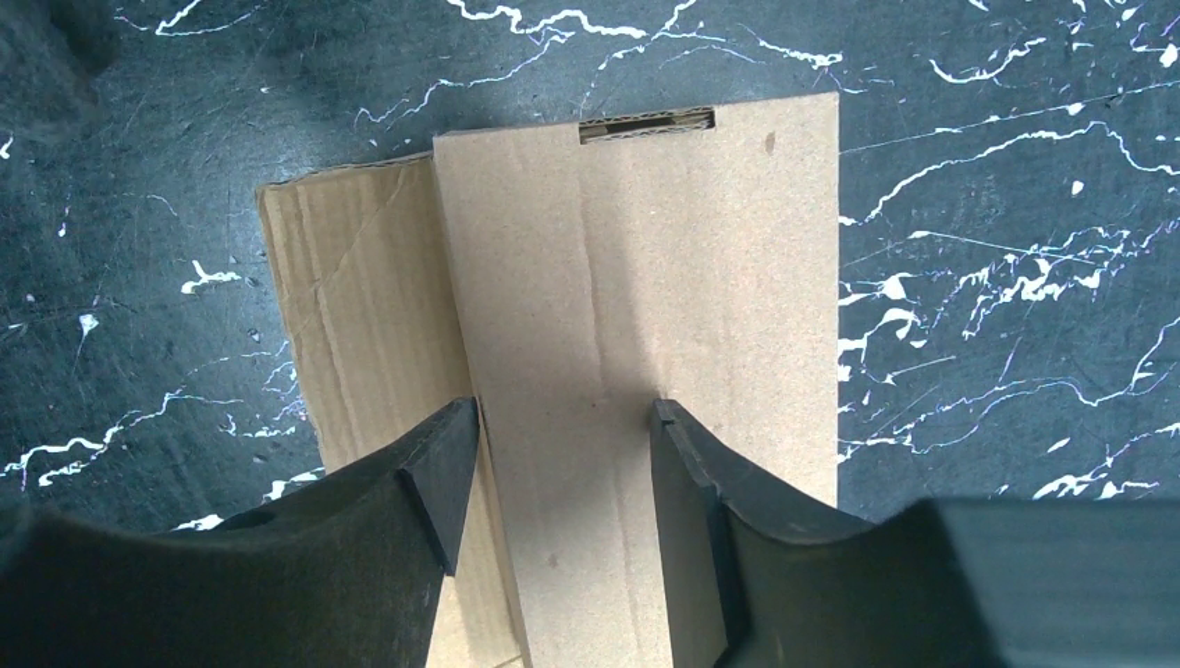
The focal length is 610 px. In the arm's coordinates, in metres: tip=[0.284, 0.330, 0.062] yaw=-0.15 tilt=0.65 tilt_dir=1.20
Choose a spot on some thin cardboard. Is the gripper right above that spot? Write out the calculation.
Thin cardboard: pixel (644, 253)
Going straight down, the gripper lands at: (559, 411)
Offset right in the picture ~ 0.018 m
Offset up in the picture ~ 0.039 m
Picture right, in the arm's axes = (cos(yaw), sin(yaw)) = (cos(-0.15), sin(-0.15)) = (0.989, -0.149)
Picture up, in the arm's axes = (-sin(yaw), cos(yaw)) = (0.149, 0.989)
Move = offset right * picture right + offset up * picture up = 0.018 * (0.989, -0.149) + 0.039 * (0.149, 0.989) = (0.024, 0.036) m
New position = tip + move = (0.284, 0.330) + (0.024, 0.036) = (0.308, 0.366) m
Distance to move = sqrt(0.024**2 + 0.036**2) = 0.043 m
Lined up (within 0.02 m)? 0.043 >= 0.02, so no
